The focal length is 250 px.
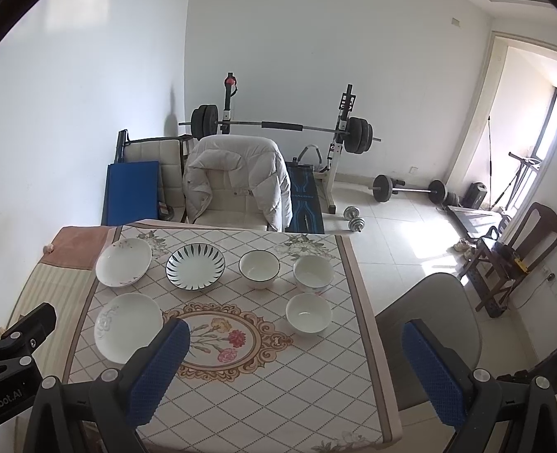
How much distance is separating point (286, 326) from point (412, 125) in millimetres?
2511

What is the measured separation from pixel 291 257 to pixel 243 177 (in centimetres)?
66.2

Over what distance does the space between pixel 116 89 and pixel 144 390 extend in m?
1.539

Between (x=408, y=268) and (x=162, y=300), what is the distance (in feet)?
5.828

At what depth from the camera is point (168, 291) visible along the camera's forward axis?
0.659m

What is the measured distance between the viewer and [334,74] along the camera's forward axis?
6.520 ft

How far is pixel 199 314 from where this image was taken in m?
0.615

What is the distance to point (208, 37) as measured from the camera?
5.756ft

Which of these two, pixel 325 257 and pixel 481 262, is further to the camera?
pixel 481 262

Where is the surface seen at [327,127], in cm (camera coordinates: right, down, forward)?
(46.4, -97.7, 233.2)

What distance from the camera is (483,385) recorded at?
53 millimetres

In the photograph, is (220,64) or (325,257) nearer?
(325,257)

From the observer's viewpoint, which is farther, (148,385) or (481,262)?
(481,262)

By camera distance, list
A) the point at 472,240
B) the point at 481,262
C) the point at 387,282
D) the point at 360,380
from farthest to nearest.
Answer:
the point at 472,240, the point at 481,262, the point at 387,282, the point at 360,380

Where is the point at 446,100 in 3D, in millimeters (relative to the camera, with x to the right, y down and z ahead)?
(1716, -1371, 2007)

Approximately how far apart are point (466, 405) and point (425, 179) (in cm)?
316.4

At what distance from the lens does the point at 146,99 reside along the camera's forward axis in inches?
55.81

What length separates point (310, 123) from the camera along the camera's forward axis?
231.8cm

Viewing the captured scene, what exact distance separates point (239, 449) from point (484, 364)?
178.7 centimetres

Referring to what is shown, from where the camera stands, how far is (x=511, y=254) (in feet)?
4.395

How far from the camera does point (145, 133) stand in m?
1.514

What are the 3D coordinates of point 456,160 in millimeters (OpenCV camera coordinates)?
(2051, -826, 2364)

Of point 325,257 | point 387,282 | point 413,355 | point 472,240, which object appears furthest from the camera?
point 472,240
